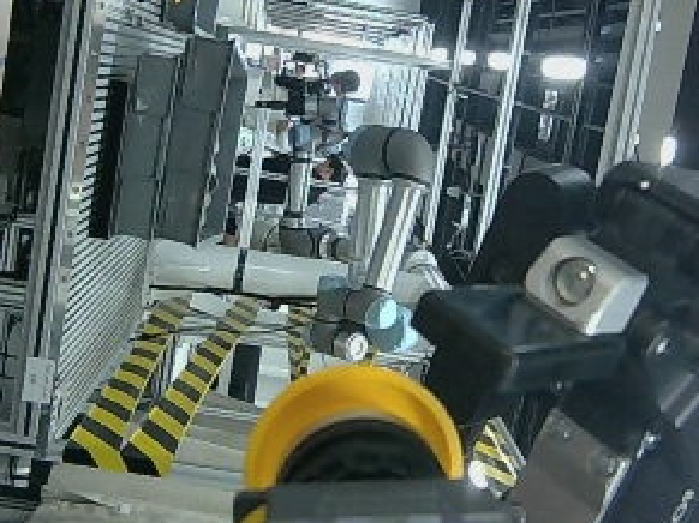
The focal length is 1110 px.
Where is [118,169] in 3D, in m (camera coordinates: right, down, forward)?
(-0.441, -0.177, 2.109)

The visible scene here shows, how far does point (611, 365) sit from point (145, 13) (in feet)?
6.918

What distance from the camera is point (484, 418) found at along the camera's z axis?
0.211 m

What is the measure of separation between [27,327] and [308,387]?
1.772m

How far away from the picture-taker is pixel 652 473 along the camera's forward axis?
0.244 metres

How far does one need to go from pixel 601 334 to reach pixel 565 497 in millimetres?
50

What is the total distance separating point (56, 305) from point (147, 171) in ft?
1.253

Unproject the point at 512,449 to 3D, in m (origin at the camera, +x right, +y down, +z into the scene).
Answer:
(0.036, 0.042, 0.252)

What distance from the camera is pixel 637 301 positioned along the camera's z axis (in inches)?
8.38

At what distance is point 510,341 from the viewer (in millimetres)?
199

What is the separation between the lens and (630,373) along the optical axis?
0.228m

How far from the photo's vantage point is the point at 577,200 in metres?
0.336

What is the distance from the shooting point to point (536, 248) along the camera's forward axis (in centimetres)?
33.2

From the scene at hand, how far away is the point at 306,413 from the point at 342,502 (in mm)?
41

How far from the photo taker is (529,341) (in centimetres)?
20.1

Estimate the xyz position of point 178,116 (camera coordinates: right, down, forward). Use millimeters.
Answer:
(-334, -285, 2162)

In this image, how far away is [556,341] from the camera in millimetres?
204
